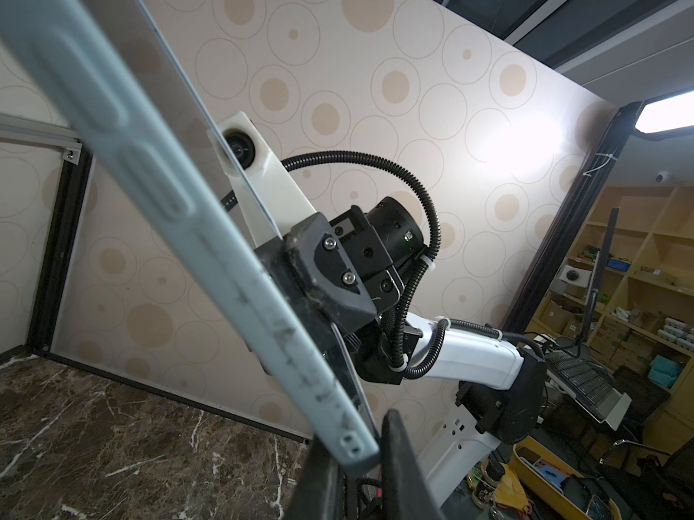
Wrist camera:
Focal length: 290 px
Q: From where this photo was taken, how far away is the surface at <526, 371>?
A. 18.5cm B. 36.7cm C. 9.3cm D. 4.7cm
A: B
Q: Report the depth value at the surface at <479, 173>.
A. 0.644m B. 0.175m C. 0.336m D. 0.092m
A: A
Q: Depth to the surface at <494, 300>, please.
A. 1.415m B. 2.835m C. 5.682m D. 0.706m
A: D
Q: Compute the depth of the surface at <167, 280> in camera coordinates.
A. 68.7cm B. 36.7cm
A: A
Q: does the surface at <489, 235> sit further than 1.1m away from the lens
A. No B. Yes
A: A
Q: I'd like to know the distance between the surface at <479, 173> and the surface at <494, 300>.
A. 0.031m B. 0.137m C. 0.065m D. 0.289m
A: D
